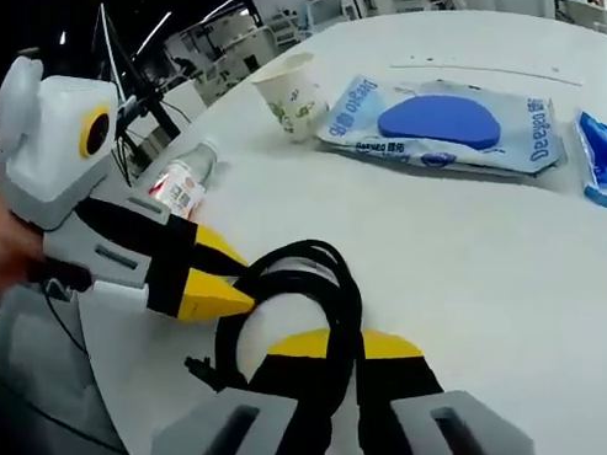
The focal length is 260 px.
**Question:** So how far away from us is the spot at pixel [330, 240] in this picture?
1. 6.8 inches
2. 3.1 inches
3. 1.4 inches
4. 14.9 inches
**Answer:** 1.

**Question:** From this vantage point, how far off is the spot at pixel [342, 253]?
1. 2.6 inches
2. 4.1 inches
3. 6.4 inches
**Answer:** 3.

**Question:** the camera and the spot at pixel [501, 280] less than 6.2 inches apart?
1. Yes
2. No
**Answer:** 1.

